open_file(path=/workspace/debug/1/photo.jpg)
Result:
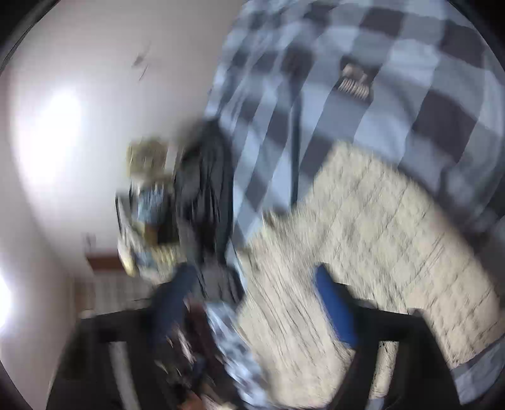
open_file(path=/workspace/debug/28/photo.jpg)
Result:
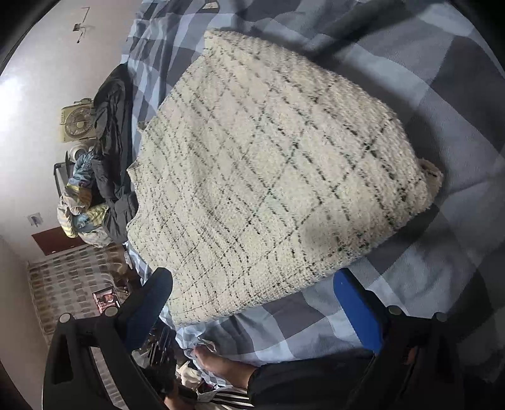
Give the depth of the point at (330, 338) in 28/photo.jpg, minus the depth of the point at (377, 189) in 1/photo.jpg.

-2.6 centimeters

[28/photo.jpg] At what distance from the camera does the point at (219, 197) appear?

17.9 centimeters

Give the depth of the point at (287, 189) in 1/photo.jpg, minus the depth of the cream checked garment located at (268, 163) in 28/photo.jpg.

19.6 centimeters

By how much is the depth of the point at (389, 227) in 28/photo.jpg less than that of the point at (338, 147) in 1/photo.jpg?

14.4 centimeters

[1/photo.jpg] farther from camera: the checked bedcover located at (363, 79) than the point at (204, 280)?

No

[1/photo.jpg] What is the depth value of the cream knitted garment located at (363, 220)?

19.1 centimeters

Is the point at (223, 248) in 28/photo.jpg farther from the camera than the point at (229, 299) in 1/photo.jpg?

No

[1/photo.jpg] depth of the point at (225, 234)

49.7 centimeters

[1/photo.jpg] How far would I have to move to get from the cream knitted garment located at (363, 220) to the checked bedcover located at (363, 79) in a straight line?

19.2 centimeters

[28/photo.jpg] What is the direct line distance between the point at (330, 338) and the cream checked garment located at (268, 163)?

17.2 centimeters

